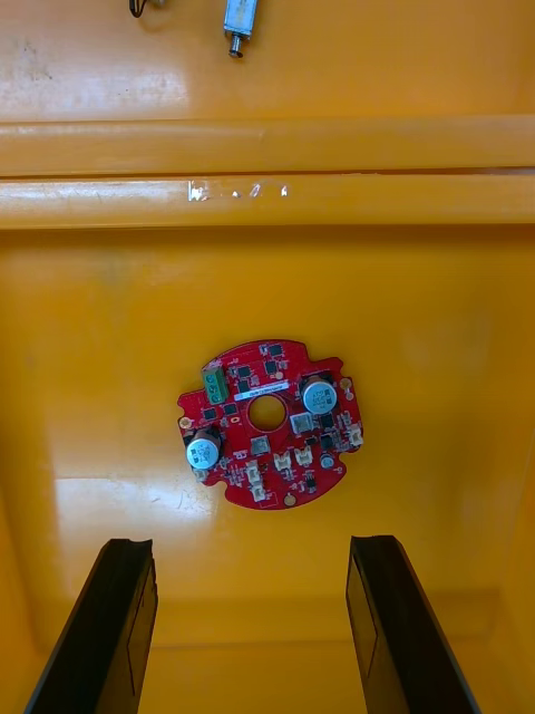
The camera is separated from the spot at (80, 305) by 8.4 inches.
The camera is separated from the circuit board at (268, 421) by 8.9 inches.
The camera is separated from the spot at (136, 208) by 5.5 inches.
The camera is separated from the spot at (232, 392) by 8.8 inches.
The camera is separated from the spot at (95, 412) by 9.1 inches.
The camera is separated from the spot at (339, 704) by 10.3 inches.
